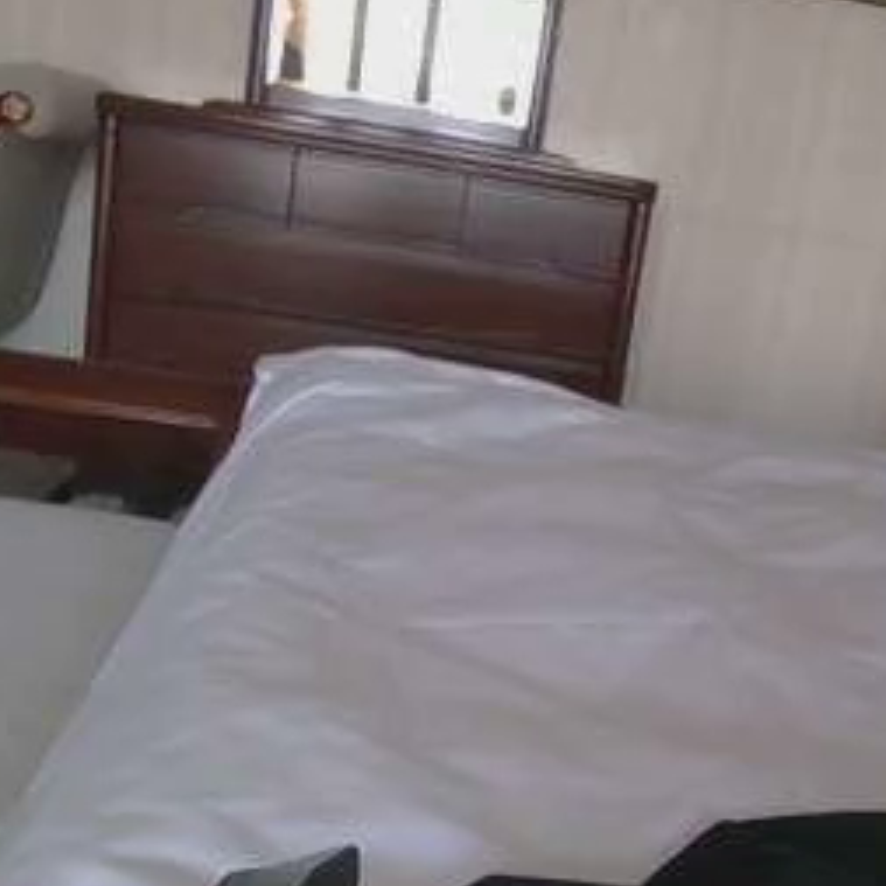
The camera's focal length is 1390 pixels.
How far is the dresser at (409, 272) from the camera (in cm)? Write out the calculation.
True size ≈ 113.7 cm
Edge pixels: (97, 221), (633, 309)
Size in the image = √((633 − 97)² + (309 − 221)²) = 543 px
Distance = focal length × true size ÷ size in the image = 1390 × 113.7 ÷ 543 = 291.1 cm
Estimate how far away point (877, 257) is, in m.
3.532
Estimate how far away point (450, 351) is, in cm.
302.2
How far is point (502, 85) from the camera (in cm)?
327.7
